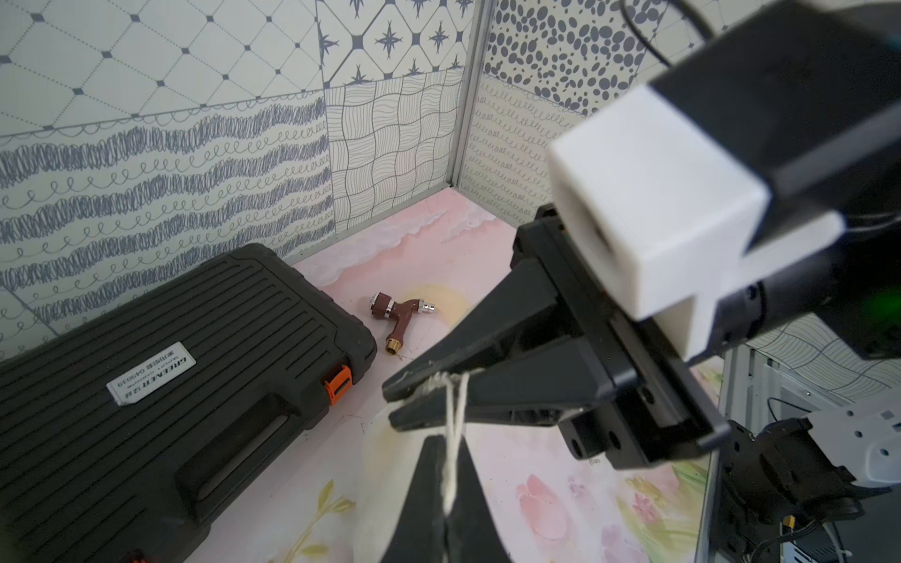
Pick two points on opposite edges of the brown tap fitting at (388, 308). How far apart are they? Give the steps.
Physical size ~ 7.2 cm
Edge pixels: (374, 296), (407, 325)
Size in the image = sqrt((407 - 374)**2 + (325 - 296)**2) = 44 px
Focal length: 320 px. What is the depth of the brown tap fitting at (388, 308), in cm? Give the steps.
Distance from the camera = focal length * physical size / size in the image = 320 * 7.2 / 44 = 52.4 cm
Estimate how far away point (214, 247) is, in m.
0.500
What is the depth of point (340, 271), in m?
0.604
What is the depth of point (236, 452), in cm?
36.1
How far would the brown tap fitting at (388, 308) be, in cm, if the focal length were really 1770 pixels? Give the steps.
Distance from the camera = focal length * physical size / size in the image = 1770 * 7.2 / 44 = 289.6 cm
